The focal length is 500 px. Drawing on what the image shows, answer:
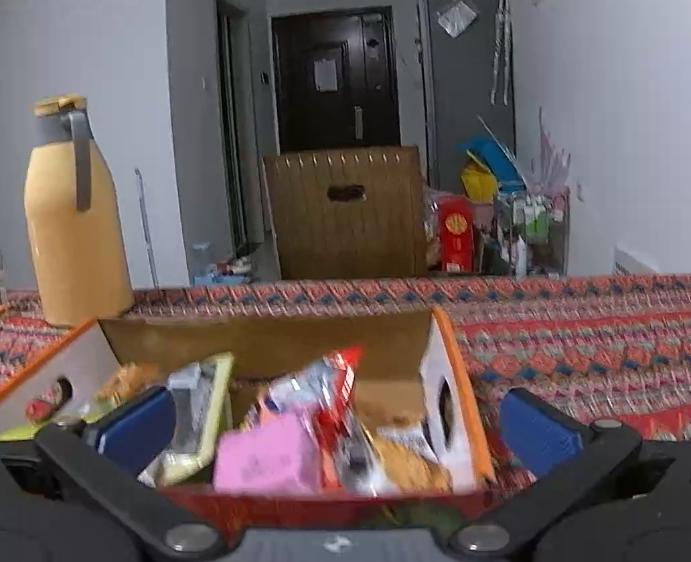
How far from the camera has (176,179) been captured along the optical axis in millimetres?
2740

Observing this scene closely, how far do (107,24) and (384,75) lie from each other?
2.77 meters

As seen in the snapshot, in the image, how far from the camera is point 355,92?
4.60 meters

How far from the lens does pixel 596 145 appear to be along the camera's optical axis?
154.4 centimetres

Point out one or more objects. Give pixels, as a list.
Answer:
- crowded box (439, 347)

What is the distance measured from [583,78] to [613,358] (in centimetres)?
154.4

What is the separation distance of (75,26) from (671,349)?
330.4 centimetres

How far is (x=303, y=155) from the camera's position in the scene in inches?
47.85

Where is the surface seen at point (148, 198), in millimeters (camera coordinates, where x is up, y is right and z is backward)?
(489, -1177, -2791)

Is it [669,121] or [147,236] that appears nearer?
[669,121]

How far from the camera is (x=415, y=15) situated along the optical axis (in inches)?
167.71

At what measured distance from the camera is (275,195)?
46.82 inches

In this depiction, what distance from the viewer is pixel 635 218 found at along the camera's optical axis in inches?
50.77

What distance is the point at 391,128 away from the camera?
4683 mm

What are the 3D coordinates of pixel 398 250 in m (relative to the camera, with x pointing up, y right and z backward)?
(0.076, 0.131, -1.238)

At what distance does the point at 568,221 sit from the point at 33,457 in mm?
2123

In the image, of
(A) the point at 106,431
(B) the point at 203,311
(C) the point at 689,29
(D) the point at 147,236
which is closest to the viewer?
(A) the point at 106,431

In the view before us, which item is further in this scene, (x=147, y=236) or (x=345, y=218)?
(x=147, y=236)
